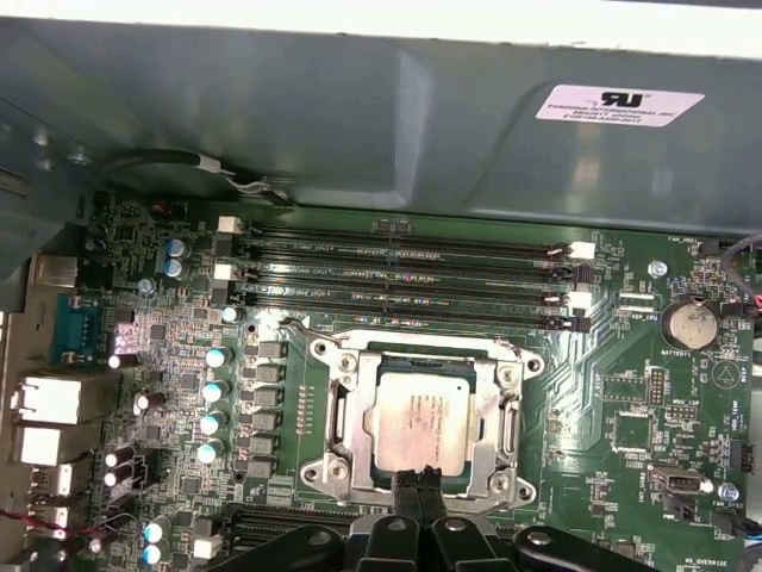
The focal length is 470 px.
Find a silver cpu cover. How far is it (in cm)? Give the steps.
Position in the image: (443, 411)
Edges: (328, 415), (518, 427)
Span in the image = sqrt((518 - 328)^2 + (427 - 415)^2) = 190 px
True span ≈ 8.1 cm
Depth = focal length * true span / span in the image = 470 * 8.1 / 190 = 20.0 cm
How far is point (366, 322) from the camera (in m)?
0.210
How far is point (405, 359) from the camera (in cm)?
20.6
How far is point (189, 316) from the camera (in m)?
0.213
